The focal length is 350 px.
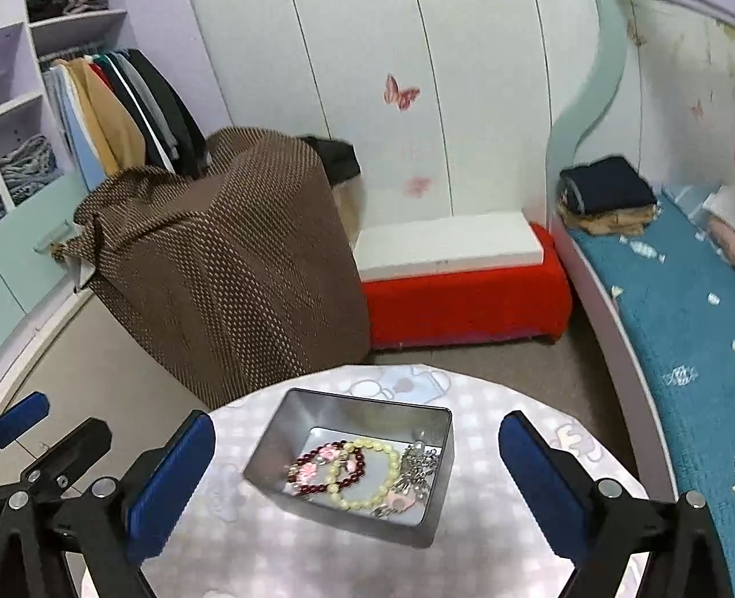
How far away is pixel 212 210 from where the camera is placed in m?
0.590

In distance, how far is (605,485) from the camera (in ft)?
0.201

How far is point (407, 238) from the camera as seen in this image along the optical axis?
124.1 centimetres

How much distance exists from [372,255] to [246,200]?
60.0 cm

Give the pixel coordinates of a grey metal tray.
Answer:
(271, 447)

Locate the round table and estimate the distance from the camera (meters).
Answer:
(300, 585), 0.211 meters

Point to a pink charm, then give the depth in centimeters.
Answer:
[399, 503], 25.4 centimeters

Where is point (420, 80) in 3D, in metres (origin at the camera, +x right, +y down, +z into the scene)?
(0.181, -0.727, 1.011)

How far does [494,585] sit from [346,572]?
0.377 feet

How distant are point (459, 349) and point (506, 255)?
0.409 metres

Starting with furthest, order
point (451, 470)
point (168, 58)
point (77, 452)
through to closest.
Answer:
point (168, 58), point (451, 470), point (77, 452)

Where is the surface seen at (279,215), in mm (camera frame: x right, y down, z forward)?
(-189, -182, 739)

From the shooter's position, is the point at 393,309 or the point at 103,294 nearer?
the point at 103,294

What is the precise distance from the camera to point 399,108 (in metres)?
1.086

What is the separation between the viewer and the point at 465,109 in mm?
1051

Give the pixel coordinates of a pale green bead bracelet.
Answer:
(368,472)

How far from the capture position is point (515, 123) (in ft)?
3.433

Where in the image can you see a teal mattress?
[701,332]

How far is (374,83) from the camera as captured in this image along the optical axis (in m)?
1.038

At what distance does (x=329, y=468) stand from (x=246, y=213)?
523mm

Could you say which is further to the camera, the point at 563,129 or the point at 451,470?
the point at 563,129

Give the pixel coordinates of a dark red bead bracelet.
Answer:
(312, 472)

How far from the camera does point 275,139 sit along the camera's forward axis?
856mm
